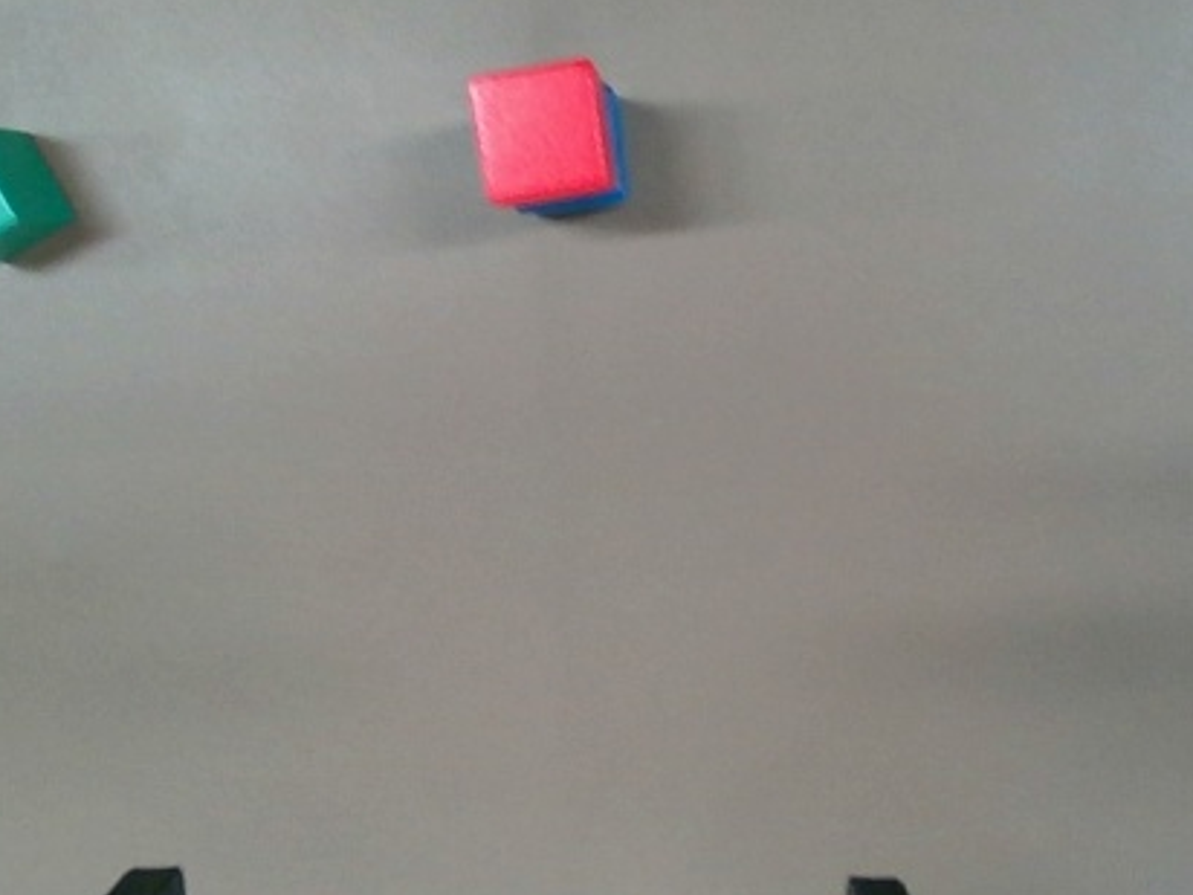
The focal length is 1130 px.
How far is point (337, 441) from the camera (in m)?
0.58
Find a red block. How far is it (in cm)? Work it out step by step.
Position in the image: (545, 117)
Endpoints: (538, 64), (559, 207)
Span in pixels = √((559 - 538)² + (207 - 64)²) = 145 px
Real span ≈ 5.5 cm
Distance = focal length · real span / span in pixels = 1130 · 5.5 / 145 = 42.9 cm
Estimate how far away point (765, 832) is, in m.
0.61
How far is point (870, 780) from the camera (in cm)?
59.3
